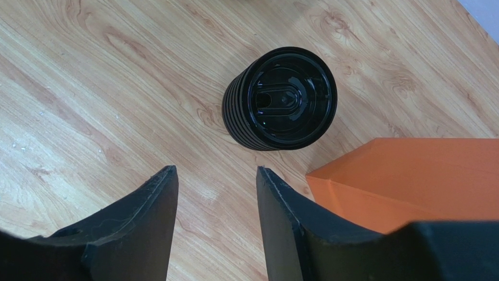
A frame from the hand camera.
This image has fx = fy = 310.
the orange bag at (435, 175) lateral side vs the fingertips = Right.
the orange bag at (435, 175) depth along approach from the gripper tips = 4 centimeters.
